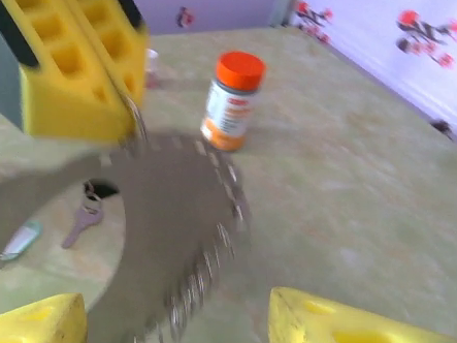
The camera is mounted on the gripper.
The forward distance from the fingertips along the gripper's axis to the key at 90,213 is 0.258 meters.
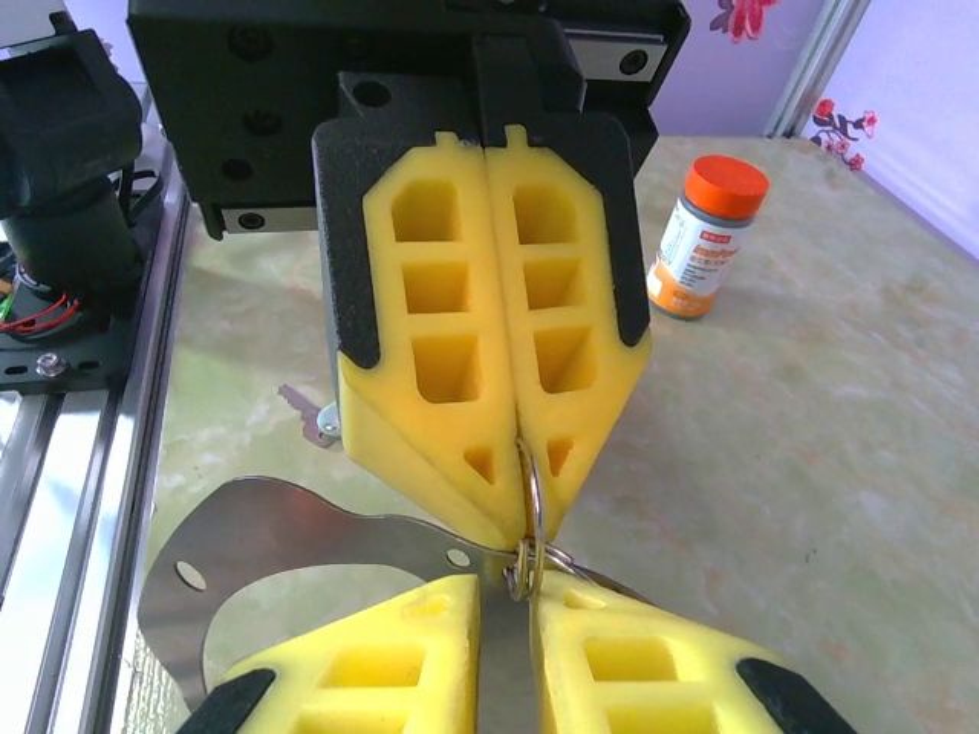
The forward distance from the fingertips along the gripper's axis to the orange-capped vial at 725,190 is 0.319 meters.
